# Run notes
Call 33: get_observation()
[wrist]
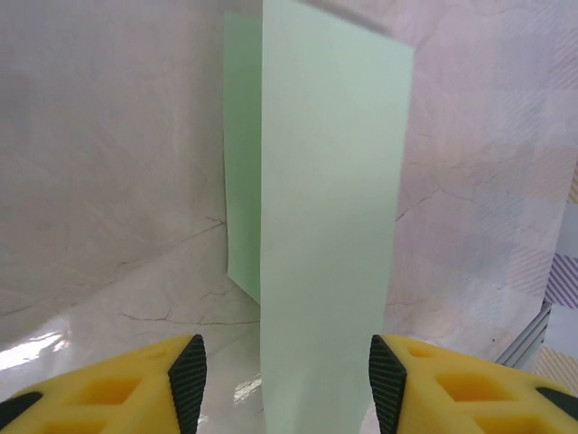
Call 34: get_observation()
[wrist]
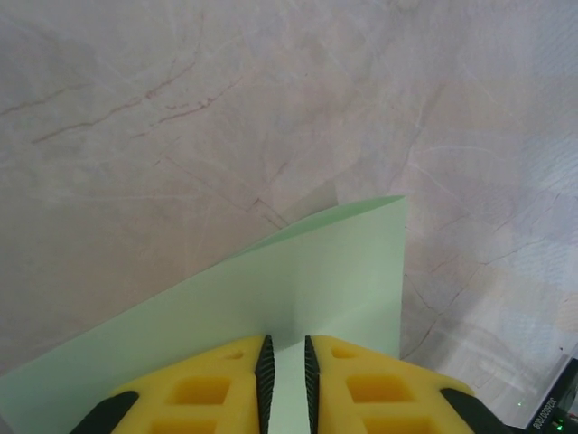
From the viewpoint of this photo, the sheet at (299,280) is 93mm away.
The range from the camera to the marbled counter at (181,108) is 64mm.
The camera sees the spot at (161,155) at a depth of 64mm.
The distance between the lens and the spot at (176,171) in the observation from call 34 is 66mm.
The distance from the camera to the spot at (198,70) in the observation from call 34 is 64mm.
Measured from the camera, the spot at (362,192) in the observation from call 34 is 101mm away.
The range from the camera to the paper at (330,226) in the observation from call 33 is 165mm.
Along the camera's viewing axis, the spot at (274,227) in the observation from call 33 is 144mm out.
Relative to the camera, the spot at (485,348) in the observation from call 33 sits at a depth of 399mm.
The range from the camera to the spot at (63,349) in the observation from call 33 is 105mm.
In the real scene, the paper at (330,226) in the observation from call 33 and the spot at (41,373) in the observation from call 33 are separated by 119mm, point to point.
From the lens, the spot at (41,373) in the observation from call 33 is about 102mm away.
